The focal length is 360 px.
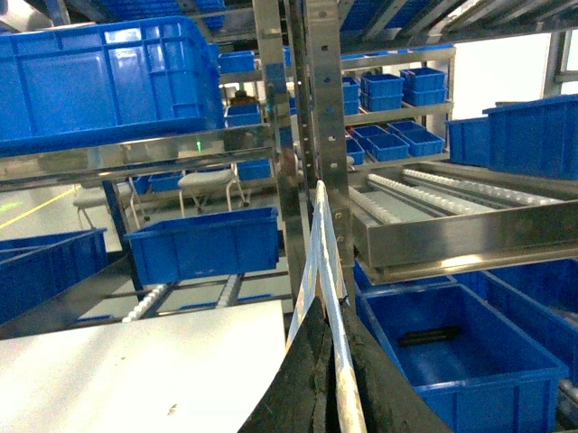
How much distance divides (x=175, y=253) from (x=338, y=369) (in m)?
1.13

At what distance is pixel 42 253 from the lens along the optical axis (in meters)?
1.04

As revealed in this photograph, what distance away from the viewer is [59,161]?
0.60 metres

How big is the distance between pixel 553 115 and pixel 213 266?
97.3cm

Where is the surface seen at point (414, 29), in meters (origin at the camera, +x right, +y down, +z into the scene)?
(0.371, -0.618, 1.139)

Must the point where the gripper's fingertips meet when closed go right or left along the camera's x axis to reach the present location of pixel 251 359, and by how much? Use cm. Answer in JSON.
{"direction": "left", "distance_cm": 8.1}

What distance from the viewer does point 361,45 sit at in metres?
1.21

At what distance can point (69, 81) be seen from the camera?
576mm

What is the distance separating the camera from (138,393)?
540 mm

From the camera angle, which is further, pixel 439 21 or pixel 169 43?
pixel 439 21

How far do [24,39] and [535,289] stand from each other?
1.53 meters

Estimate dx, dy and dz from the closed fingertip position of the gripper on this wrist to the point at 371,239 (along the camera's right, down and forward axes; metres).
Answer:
(0.113, 0.002, 0.490)

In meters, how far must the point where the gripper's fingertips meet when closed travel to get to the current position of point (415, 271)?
0.55

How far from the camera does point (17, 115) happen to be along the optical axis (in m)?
0.58

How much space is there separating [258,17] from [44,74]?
0.35 meters

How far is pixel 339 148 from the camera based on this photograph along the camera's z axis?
658 mm

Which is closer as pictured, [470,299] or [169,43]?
[169,43]

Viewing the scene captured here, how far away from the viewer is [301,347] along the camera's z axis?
76mm

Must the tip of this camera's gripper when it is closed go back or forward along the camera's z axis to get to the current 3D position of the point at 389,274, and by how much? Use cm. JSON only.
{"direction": "forward", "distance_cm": 51.4}

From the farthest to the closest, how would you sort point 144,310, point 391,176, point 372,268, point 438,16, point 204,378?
point 391,176
point 438,16
point 144,310
point 372,268
point 204,378

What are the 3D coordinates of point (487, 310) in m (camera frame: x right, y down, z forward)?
(0.543, 0.246, 1.032)

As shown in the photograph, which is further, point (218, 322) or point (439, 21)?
point (439, 21)

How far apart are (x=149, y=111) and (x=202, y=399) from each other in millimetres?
454

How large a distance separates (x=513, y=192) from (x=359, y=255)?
0.41 meters

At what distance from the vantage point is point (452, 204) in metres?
0.79

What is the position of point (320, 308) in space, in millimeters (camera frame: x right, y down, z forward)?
(6, 20, 88)

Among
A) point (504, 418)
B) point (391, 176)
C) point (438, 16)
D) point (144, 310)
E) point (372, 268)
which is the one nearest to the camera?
point (372, 268)
